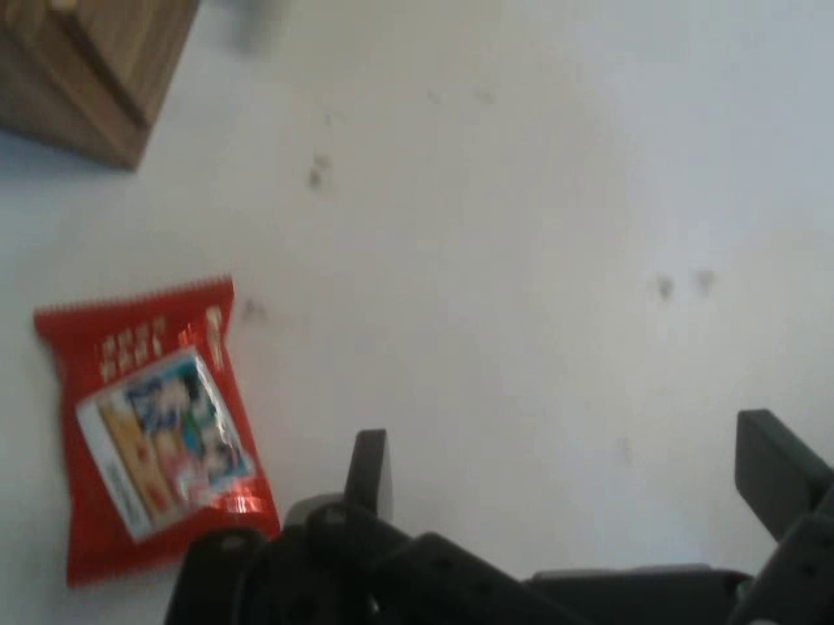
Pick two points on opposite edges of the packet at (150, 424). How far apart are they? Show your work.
True size ≈ 11.5 cm
Endpoints: (129, 299), (174, 560)
Apparent size = sqrt((174 - 129)^2 + (560 - 299)^2) = 265 px
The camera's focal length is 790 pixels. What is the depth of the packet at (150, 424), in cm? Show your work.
Distance from the camera = focal length * true size / apparent size = 790 * 11.5 / 265 = 34.3 cm
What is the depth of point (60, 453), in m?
0.353
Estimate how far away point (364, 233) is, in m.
0.381
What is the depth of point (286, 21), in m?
0.396
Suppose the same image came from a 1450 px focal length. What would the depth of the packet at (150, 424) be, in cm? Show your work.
Distance from the camera = focal length * true size / apparent size = 1450 * 11.5 / 265 = 62.9 cm
